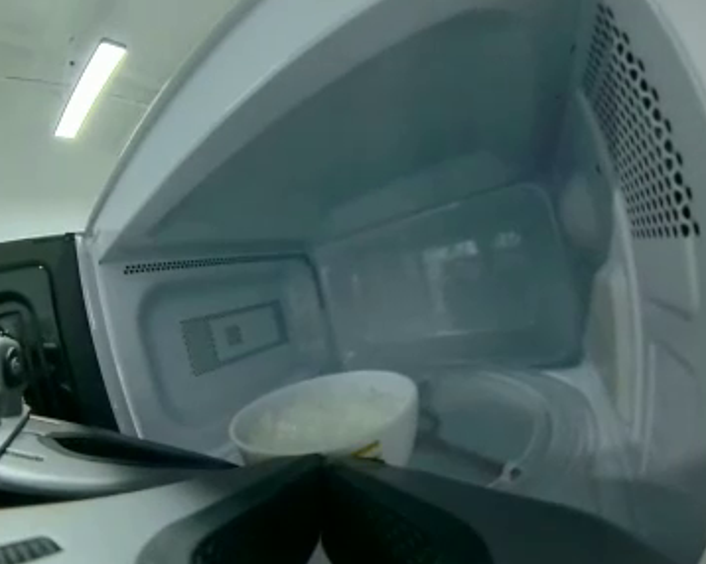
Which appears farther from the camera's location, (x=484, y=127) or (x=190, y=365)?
(x=190, y=365)

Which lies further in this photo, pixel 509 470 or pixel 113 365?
pixel 113 365

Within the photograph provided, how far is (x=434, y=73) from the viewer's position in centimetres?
8.7

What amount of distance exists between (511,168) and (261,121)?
8.40 inches

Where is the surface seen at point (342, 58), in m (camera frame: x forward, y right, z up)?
(0.071, -0.002, 0.060)

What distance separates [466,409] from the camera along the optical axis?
21.0cm

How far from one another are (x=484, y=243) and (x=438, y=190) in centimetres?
7.7

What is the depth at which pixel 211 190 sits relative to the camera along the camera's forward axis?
132 mm

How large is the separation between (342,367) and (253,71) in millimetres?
358

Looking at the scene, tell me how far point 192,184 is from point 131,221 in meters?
0.049

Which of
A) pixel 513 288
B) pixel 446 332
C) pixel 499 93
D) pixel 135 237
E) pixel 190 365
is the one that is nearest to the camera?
pixel 499 93

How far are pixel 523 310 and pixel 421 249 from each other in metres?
0.126

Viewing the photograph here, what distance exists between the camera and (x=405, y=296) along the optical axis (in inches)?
13.86

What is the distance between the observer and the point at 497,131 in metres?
0.146

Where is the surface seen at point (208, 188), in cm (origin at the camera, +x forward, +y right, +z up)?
(12.8, -6.7, 4.5)

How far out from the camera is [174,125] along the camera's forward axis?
0.097 metres

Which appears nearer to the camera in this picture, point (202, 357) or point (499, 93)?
point (499, 93)

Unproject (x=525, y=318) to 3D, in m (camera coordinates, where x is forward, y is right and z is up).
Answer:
(0.284, 0.176, -0.034)

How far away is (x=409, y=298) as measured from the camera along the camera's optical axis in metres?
0.349

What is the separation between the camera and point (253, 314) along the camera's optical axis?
323 millimetres

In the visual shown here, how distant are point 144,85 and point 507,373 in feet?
12.697

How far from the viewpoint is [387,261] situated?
35.6 centimetres

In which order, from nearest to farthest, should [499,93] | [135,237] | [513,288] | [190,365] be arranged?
[499,93], [135,237], [190,365], [513,288]
